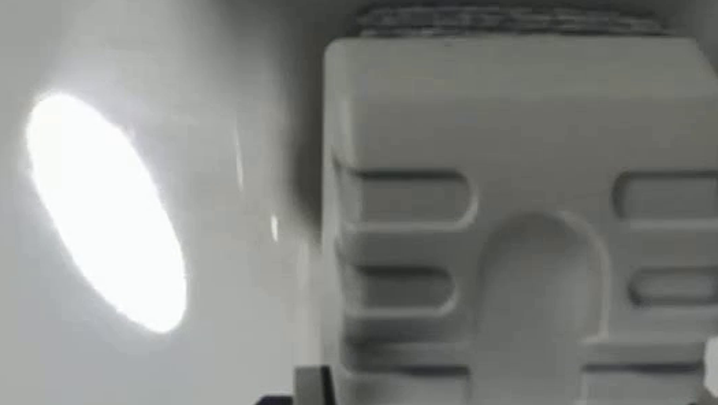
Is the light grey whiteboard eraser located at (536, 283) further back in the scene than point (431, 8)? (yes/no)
no
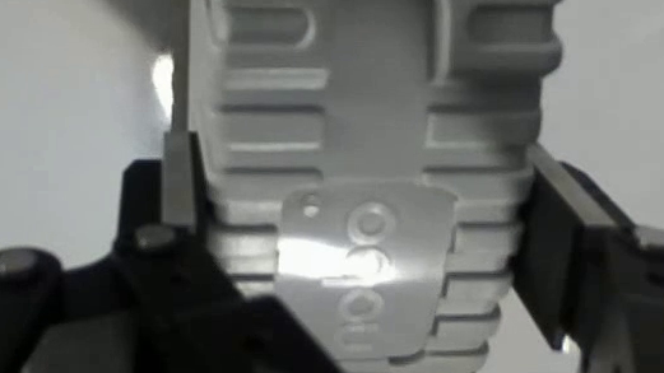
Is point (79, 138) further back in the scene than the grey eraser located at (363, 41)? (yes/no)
yes
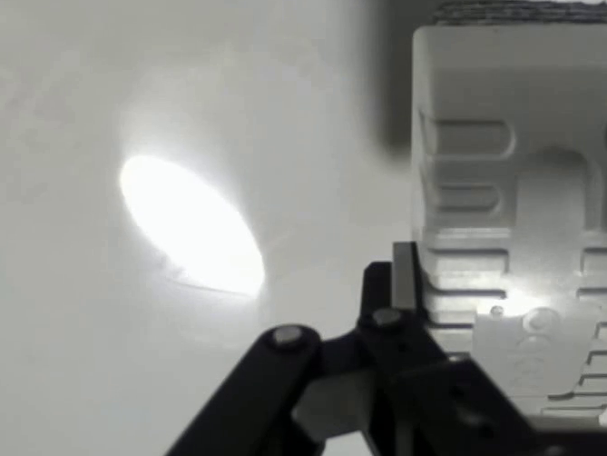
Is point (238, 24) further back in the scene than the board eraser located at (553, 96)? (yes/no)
yes
